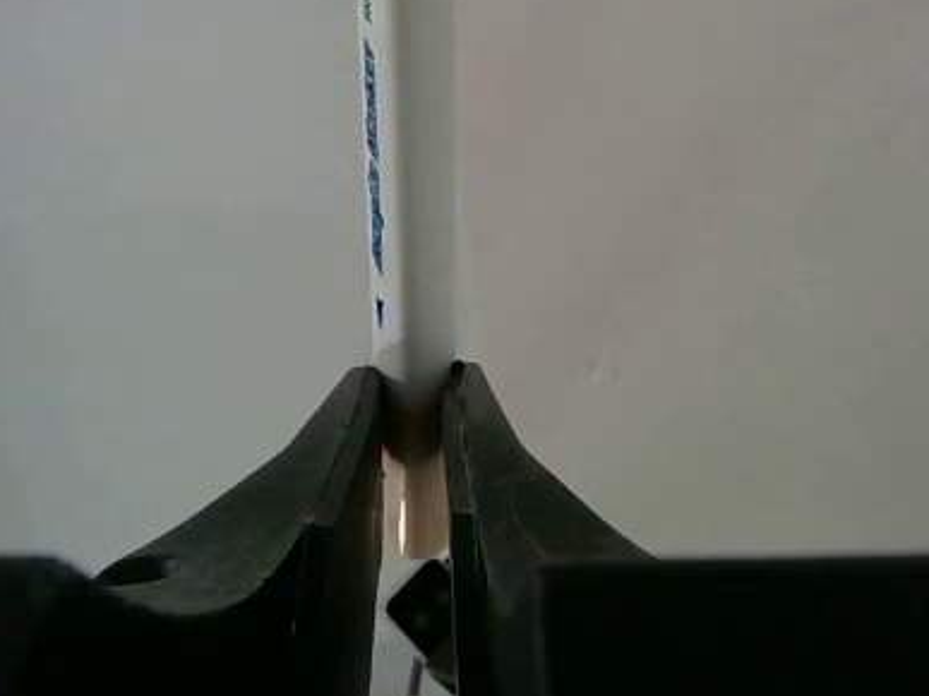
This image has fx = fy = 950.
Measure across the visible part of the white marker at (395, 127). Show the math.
True size ≈ 1.2 cm
Edges: (365, 129), (451, 126)
Apparent size = √((451 - 365)² + (129 - 126)²) = 86 px
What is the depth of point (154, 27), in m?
0.840
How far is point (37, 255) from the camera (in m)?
0.927
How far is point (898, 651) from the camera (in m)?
0.031
